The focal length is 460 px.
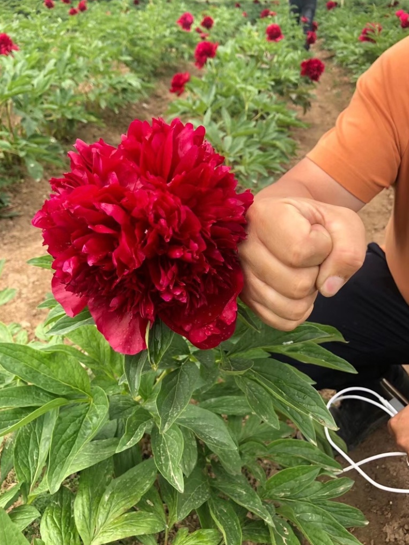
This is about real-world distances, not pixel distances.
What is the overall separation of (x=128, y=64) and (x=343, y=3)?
5.01m

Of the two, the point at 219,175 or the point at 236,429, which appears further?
the point at 236,429

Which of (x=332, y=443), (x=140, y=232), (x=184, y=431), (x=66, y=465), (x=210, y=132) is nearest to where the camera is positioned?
(x=140, y=232)

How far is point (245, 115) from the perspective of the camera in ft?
8.78

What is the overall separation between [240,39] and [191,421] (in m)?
4.04

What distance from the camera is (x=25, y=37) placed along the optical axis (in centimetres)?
383

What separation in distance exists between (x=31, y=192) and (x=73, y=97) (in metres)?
0.74

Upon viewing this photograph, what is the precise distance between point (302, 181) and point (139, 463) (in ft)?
2.50

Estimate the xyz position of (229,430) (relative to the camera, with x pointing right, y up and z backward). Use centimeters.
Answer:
(6, -35, -104)

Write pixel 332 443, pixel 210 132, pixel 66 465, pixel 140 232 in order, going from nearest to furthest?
pixel 140 232, pixel 66 465, pixel 332 443, pixel 210 132

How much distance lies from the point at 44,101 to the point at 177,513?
3013 millimetres

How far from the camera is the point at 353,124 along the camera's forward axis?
1.19m

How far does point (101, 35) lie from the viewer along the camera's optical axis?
14.3ft

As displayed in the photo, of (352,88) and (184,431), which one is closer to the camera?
(184,431)

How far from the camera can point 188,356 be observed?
777 mm

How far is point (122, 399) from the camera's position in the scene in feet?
2.95

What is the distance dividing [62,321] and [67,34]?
15.7 feet

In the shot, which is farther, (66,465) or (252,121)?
(252,121)

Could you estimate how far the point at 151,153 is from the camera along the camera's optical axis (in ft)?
1.89

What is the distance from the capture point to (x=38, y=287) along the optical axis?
2033mm

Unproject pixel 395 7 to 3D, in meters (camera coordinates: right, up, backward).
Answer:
(2.91, 4.05, -7.11)

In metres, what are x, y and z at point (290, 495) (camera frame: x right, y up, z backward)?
(0.18, -0.46, -0.97)

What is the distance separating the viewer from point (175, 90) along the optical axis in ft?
10.6
